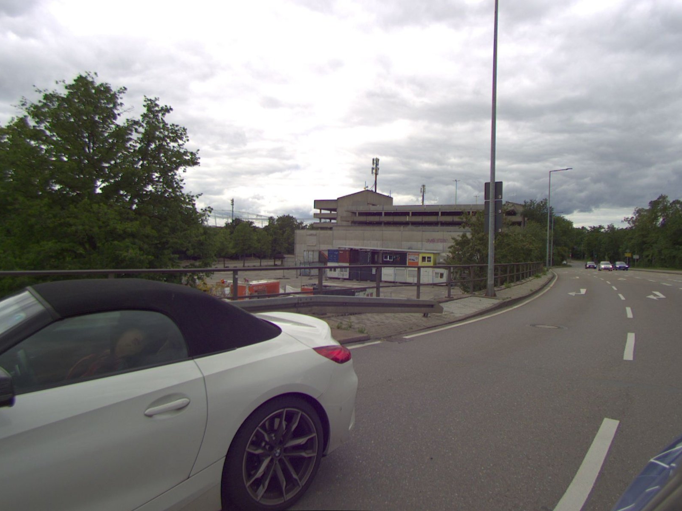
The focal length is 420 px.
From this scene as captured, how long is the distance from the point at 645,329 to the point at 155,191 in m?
18.5

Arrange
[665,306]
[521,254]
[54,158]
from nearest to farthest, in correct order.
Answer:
1. [665,306]
2. [54,158]
3. [521,254]

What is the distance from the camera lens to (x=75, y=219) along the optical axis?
14739 millimetres

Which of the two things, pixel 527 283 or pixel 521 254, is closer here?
pixel 527 283

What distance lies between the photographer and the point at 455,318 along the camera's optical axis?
10.1 metres

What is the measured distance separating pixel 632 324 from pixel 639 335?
1647 millimetres

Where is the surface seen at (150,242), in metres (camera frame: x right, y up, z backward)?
(-8.01, 0.52, -17.50)

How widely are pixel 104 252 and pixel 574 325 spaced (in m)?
14.0

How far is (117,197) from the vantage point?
55.0 feet

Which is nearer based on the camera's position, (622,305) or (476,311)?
(476,311)

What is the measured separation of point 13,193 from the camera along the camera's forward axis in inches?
568

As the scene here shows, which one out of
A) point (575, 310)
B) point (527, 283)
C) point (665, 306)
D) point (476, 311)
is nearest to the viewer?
point (476, 311)

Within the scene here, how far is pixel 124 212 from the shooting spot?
52.3 ft

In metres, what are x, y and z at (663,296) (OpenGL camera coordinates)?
(12.83, -1.56, -17.41)

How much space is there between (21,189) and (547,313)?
19.8 m

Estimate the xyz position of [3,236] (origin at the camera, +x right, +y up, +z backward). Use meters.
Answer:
(-14.27, 0.79, -17.33)

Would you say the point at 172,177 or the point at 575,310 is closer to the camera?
the point at 575,310

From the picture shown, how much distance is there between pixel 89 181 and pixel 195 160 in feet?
14.0

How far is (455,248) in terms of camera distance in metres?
33.1

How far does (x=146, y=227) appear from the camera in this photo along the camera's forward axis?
52.1ft

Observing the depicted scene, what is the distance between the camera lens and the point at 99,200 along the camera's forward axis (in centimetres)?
1708

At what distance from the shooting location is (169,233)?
17.3 meters

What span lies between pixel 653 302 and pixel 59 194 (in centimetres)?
2151
